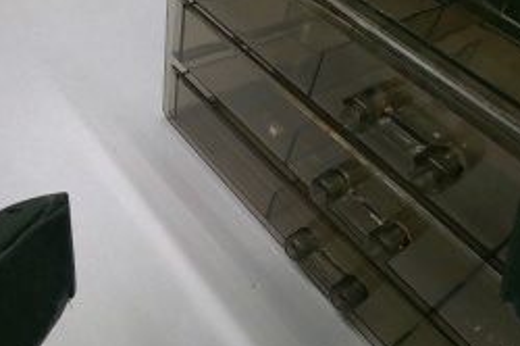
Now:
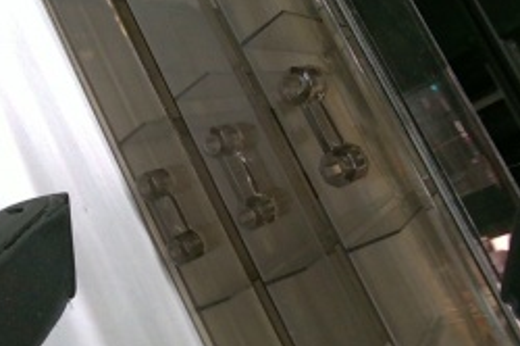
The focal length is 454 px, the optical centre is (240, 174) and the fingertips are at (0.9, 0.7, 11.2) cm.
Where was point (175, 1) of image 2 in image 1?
[247, 82]
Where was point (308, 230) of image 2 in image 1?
[453, 242]
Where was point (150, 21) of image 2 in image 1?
[241, 108]
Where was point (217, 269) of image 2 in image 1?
[390, 308]
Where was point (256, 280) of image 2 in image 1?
[427, 309]
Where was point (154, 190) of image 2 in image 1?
[299, 250]
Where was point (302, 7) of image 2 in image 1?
[341, 35]
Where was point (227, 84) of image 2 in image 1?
[318, 134]
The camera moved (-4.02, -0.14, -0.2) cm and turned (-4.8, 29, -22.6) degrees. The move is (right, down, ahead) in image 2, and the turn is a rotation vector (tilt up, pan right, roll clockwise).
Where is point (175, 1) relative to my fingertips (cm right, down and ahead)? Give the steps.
In image 1: (247, 82)
Lens distortion: small
Corrected for the turn = (247, 82) rotated by (4.8, -29, 22.6) degrees = (53, -9)
Shift in x = 53 - 175 = -122 px
Pixels from centre = 53 - 240 = -187 px
Depth = (focal length * move right - pixels from centre * move ahead) / shift = (454 * (-4.02) - (-187) * (-0.2)) / (-122) = (-1825.08 - 37.4) / (-122) = -1862.48 / (-122) = 15.3 cm
Right of the camera = (x - centre x) * depth / focal length = (175 - 240) * 15.3 / 454 = -2.2 cm
Down from the camera = (y - centre y) * depth / focal length = (1 - 174) * 15.3 / 454 = -5.8 cm
From the fingertips = (right, down, depth) - fingertips = (-2.2, -5.8, 15.3) - (0.9, 0.7, 11.2) = (-3.1, -6.5, 4.1) cm
Between the fingers? no
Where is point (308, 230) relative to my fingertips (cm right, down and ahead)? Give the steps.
In image 1: (453, 242)
Lens distortion: small
Corrected for the turn = (453, 242) rotated by (4.8, -29, 22.6) degrees = (183, 226)
Shift in x = 183 - 308 = -125 px
Pixels from centre = 183 - 240 = -57 px
Depth = (focal length * move right - pixels from centre * move ahead) / shift = (454 * (-4.02) - (-57) * (-0.2)) / (-125) = (-1825.08 - 11.4) / (-125) = -1836.48 / (-125) = 14.7 cm
Right of the camera = (x - centre x) * depth / focal length = (308 - 240) * 14.7 / 454 = 2.2 cm
Down from the camera = (y - centre y) * depth / focal length = (230 - 174) * 14.7 / 454 = 1.8 cm
From the fingertips = (right, down, depth) - fingertips = (2.2, 1.8, 14.7) - (0.9, 0.7, 11.2) = (1.3, 1.1, 3.5) cm
Between the fingers? no
